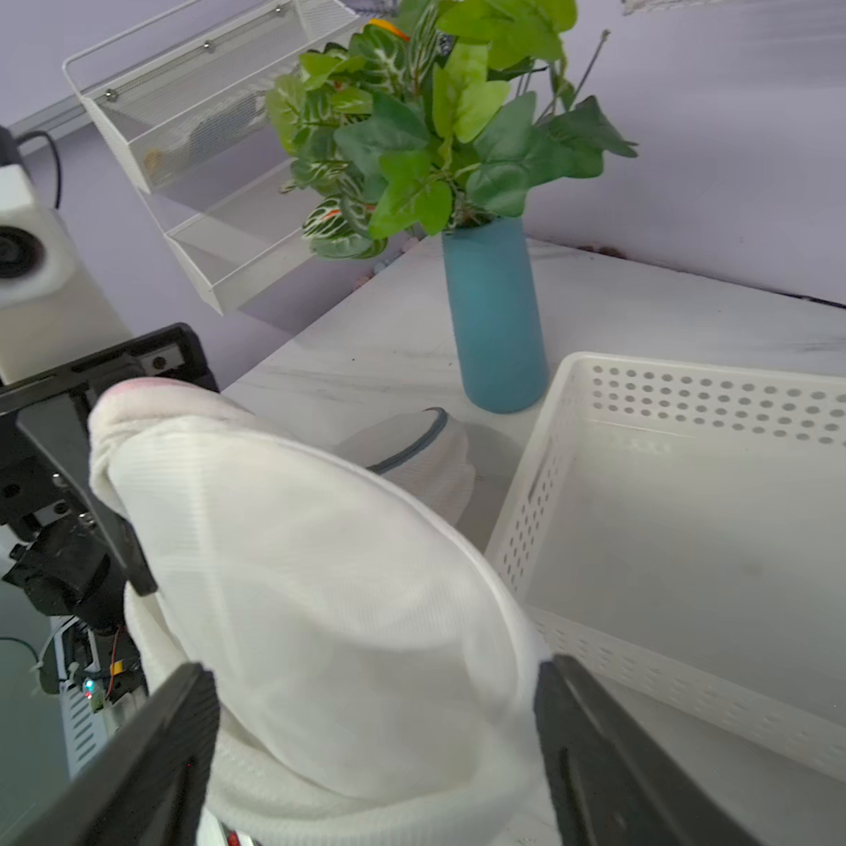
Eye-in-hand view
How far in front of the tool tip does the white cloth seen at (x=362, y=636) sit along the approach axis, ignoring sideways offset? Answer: 2.0 cm
